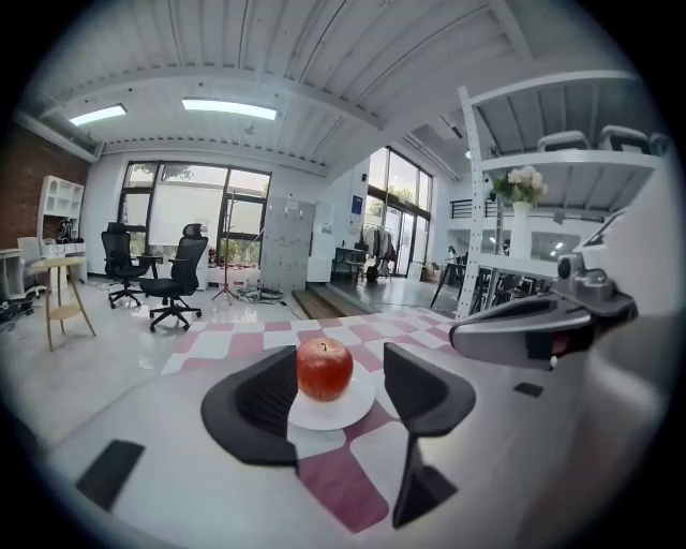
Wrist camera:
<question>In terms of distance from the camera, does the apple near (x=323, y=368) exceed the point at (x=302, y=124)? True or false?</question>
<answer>False</answer>
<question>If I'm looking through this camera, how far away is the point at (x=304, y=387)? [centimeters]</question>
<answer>16.6 centimeters</answer>
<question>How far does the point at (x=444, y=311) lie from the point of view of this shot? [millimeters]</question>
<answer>2341 millimeters</answer>
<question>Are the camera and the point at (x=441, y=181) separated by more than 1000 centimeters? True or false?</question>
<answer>False</answer>
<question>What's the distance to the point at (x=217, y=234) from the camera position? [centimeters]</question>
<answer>290.6 centimeters</answer>
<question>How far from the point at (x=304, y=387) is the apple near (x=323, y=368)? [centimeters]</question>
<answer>3.6 centimeters</answer>
